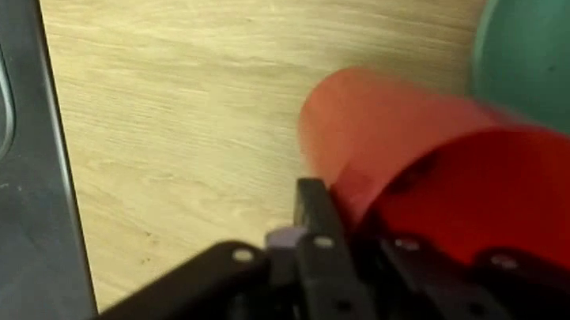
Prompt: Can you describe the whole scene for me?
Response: A dark gripper reaches in from the bottom of the view toward a red cup tipped on its side, above a light wood-grain surface. Part of a round green item shows at the upper right, and a dark grey panel with a pale edge runs down the left side. The image is somewhat blurry.

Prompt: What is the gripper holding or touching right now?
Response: The gripper appears to be gripping a red cup by its rim.

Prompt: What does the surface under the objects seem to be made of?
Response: Light wood, or a wood-look laminate.

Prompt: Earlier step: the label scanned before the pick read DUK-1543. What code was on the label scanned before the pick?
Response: The label scanned before the pick read DUK-1543.

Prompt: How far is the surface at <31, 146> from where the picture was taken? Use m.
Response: The surface at <31, 146> sits about 0.479 metres away.

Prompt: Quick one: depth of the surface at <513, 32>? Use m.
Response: About 0.249 metres from the camera.

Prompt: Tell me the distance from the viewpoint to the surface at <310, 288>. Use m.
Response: Somewhere near 0.104 metres.

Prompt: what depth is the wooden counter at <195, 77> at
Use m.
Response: The depth is 0.370 metres.

